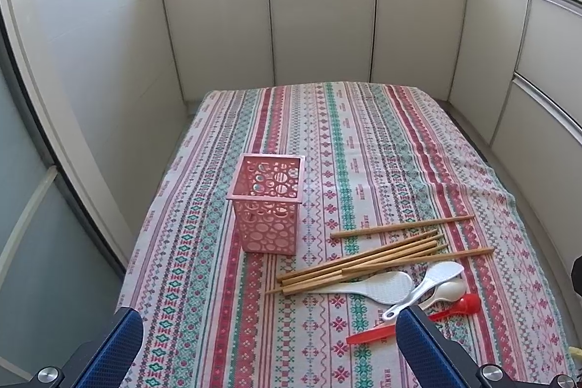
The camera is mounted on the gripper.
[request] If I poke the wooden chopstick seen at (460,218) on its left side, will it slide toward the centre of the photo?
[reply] no
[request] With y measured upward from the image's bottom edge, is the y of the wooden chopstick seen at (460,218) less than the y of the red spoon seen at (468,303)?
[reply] no
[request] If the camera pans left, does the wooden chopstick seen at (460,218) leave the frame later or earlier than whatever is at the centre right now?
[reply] earlier
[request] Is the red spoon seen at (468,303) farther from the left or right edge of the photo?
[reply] left
